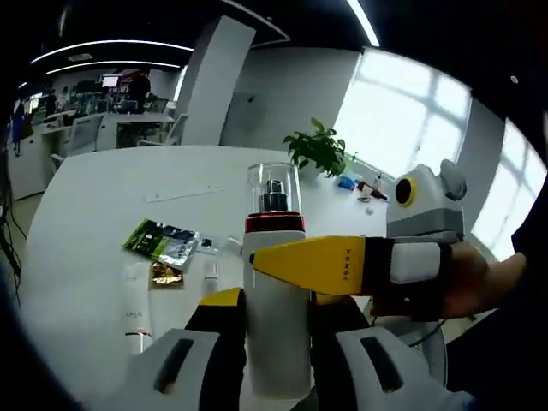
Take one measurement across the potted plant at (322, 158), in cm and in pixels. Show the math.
Real size ≈ 31.7 cm
Edges: (304, 132), (335, 176)
Size in pixels = √((335 − 304)² + (176 − 132)²) = 54 px
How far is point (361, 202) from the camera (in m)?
1.064
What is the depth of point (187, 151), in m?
0.895
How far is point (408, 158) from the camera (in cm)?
182.5
